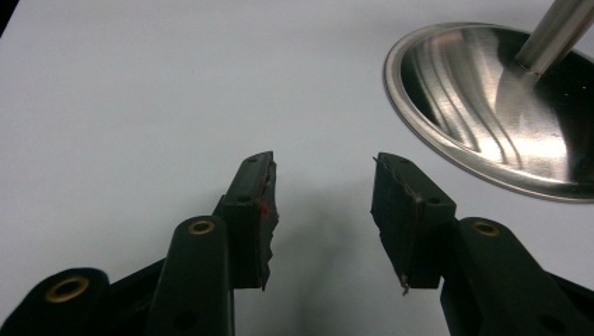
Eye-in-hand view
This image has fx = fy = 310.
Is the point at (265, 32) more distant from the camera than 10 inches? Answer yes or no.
no

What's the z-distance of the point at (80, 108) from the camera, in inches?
6.2 inches

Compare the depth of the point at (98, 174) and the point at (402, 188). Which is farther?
the point at (98, 174)

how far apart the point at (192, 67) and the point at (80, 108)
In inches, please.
2.5 inches

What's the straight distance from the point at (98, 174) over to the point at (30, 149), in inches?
1.5 inches

